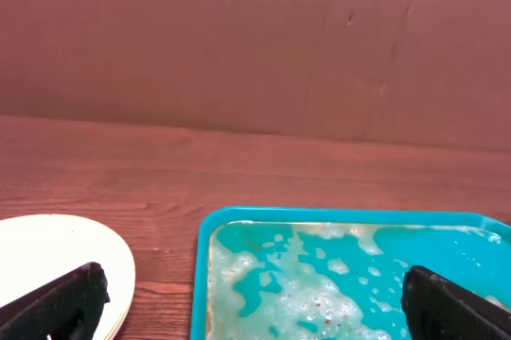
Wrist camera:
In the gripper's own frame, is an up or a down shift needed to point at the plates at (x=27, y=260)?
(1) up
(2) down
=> (2) down
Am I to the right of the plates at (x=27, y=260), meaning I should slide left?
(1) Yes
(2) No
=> (1) Yes
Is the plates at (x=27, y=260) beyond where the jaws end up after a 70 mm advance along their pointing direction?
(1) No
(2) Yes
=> (2) Yes
